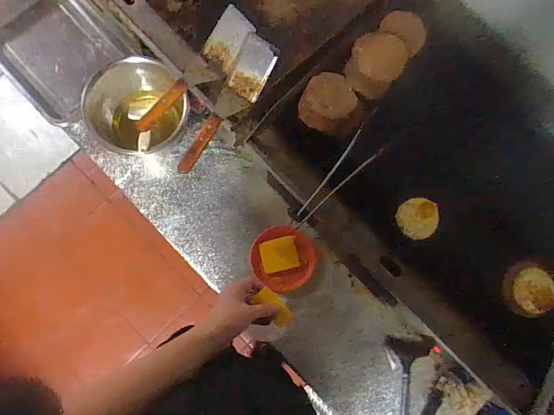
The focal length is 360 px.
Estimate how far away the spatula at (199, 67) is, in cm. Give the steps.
Opposite edges: (236, 9), (138, 132)
True size ≈ 31.0 cm
Size in the image = √((236 - 138)² + (132 - 9)²) = 157 px
Depth = focal length × true size / size in the image = 360 × 31.0 / 157 = 71.1 cm
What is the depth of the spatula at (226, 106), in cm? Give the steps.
Opposite edges: (260, 38), (186, 174)
True size ≈ 29.7 cm
Size in the image = √((260 - 186)² + (174 - 38)²) = 155 px
Depth = focal length × true size / size in the image = 360 × 29.7 / 155 = 69.0 cm
